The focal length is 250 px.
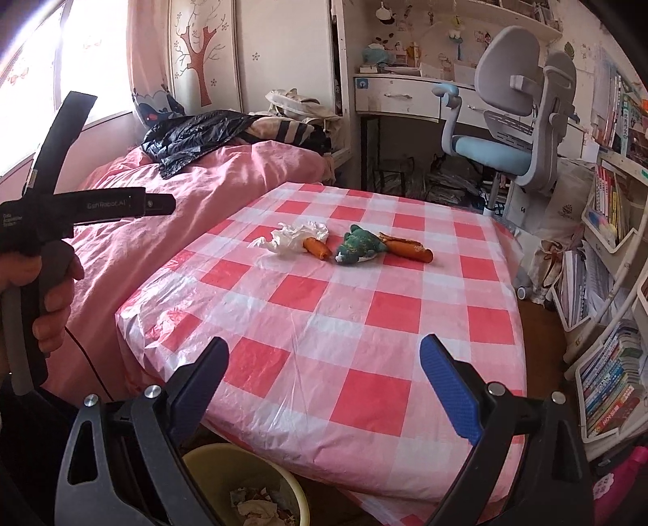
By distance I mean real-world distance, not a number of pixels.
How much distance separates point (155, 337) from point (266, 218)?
296mm

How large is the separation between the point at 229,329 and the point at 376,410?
0.168m

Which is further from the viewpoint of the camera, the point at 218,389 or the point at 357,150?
the point at 357,150

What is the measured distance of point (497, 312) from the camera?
0.784 feet

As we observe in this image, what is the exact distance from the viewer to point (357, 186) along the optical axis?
1.352 meters

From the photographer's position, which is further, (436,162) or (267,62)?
(436,162)

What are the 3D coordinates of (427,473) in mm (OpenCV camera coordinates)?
(74, 143, 123)

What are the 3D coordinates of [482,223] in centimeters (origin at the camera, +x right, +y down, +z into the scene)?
(30.4, -9.2, 40.3)

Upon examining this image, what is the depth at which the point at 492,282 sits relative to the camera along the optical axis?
28.1 centimetres

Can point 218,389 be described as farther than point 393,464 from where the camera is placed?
Yes

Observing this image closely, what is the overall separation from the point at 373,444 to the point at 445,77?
170.9cm

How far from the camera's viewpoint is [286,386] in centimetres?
19.5

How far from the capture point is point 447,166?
4.381 feet

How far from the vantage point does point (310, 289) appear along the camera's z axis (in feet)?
0.971

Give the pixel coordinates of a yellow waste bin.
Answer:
(279, 474)

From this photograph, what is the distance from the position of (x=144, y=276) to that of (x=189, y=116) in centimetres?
118.7

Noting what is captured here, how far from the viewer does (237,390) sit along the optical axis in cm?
19.0

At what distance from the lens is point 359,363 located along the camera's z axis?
212mm
